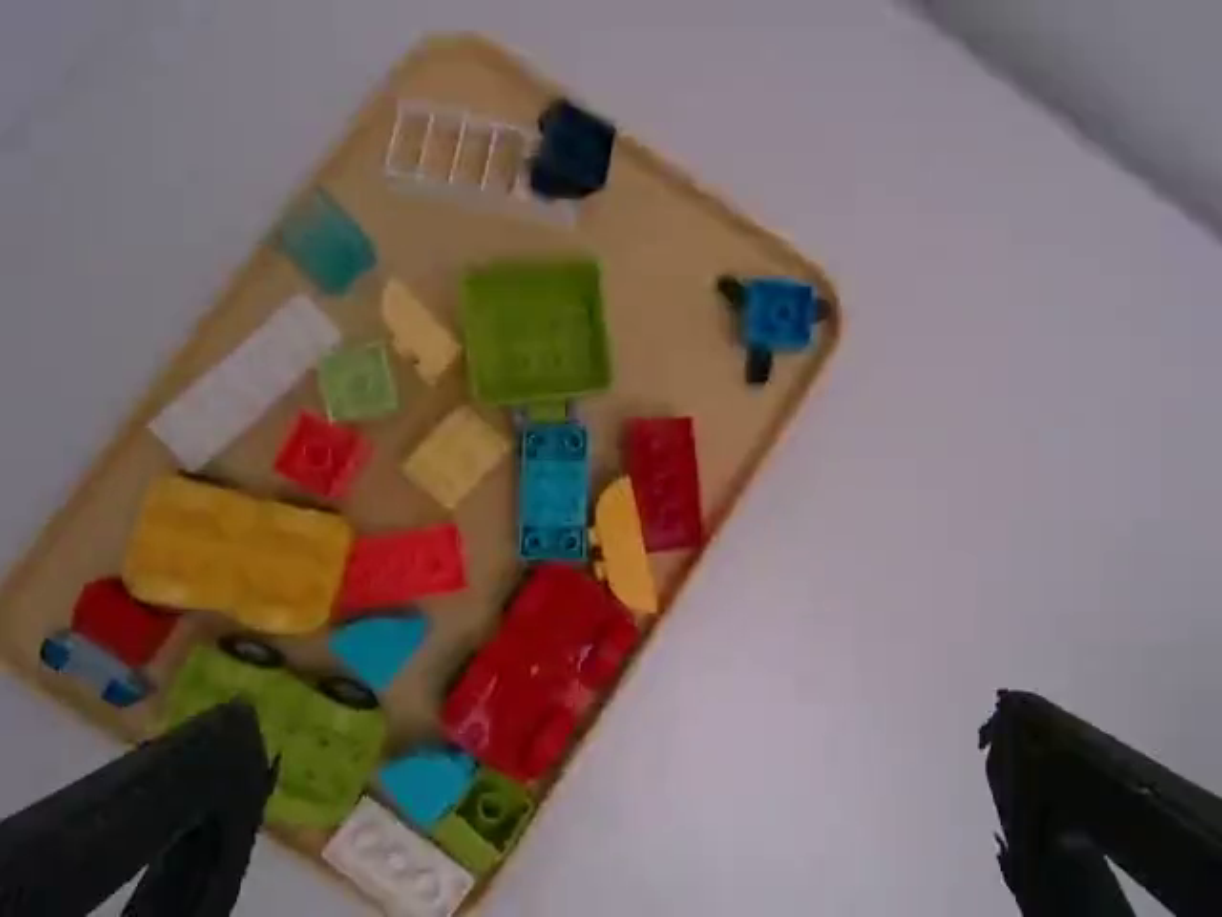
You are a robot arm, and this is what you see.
- With x counting up from the image's left edge, would assigning the yellow-orange vehicle block at 233,554's x to the pale yellow block at 457,455 by mistake give an x that is too small or too large?
- too small
- If you cropped inward from the left edge of this photo, which would be cut off first, the yellow-orange vehicle block at 233,554 or the pale yellow block at 457,455?
- the yellow-orange vehicle block
